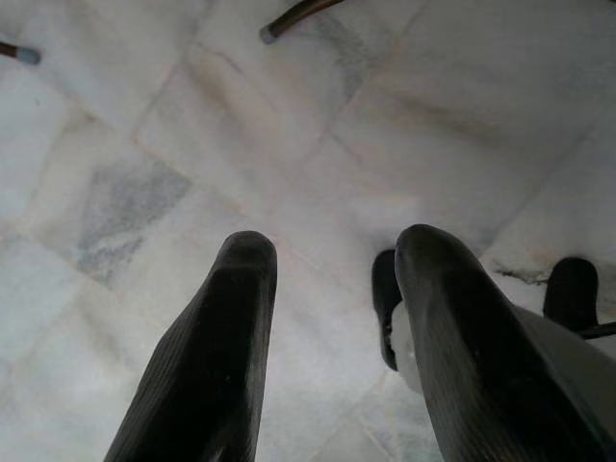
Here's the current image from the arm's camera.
The camera is separated from the surface at column 198, row 32 by 65.8 centimeters.
The picture puts the surface at column 116, row 25 at a depth of 67.3 centimeters.
From where the picture was taken, the surface at column 121, row 372 is about 69.6 centimeters away.
Seen from the camera, the surface at column 314, row 213 lies at a depth of 64.9 centimeters.
The estimated depth of the surface at column 316, row 81 from the camera is 64.2 centimeters.
The distance from the camera to the surface at column 14, row 261 is 71.1 centimeters.
